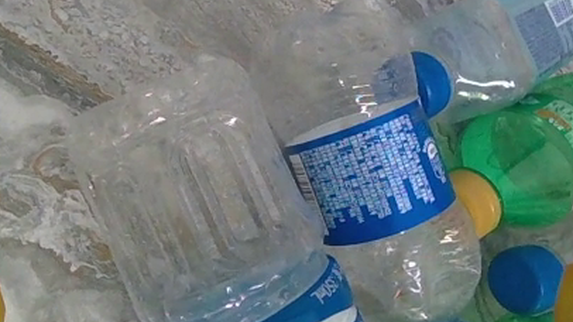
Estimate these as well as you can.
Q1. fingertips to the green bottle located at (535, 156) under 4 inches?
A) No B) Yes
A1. A) No

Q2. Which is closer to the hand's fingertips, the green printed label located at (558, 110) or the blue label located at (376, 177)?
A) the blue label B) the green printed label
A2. A) the blue label

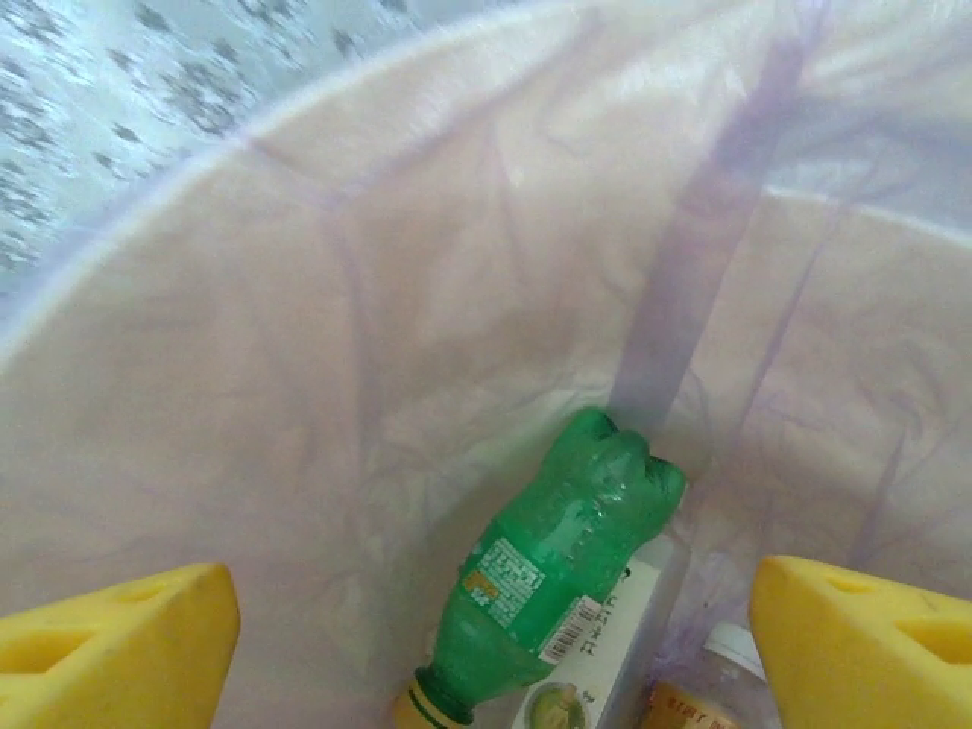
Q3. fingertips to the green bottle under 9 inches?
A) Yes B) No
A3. A) Yes

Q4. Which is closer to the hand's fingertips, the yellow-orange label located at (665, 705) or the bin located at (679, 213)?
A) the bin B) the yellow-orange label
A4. A) the bin

